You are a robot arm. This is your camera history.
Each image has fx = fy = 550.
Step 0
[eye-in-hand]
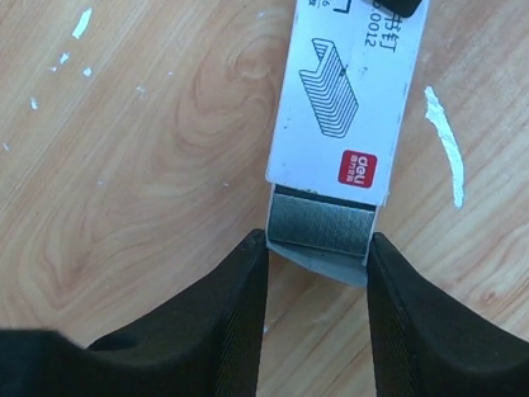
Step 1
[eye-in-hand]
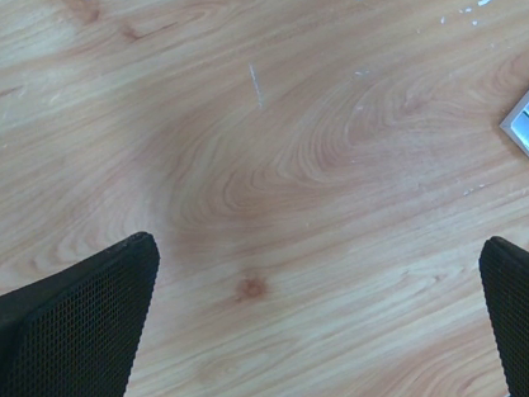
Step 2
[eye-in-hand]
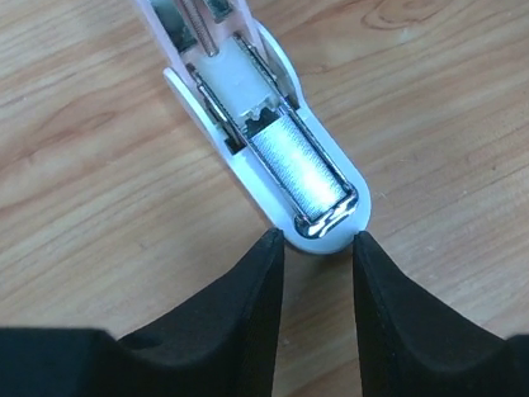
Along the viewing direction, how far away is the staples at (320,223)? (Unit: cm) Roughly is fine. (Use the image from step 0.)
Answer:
14
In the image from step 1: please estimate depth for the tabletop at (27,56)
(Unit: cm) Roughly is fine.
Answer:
27
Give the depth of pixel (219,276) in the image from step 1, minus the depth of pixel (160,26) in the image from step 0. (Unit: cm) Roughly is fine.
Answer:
13
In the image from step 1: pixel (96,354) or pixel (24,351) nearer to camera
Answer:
pixel (24,351)
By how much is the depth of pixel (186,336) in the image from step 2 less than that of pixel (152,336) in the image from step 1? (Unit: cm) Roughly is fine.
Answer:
21
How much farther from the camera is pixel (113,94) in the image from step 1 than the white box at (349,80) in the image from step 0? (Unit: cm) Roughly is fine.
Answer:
15
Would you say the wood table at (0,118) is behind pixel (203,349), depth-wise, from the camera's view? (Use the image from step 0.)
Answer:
yes
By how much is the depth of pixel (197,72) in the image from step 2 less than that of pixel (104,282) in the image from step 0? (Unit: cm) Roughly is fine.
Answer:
2
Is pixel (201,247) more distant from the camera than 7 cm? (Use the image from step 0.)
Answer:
yes
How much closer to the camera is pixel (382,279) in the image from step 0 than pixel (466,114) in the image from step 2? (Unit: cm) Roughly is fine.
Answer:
5
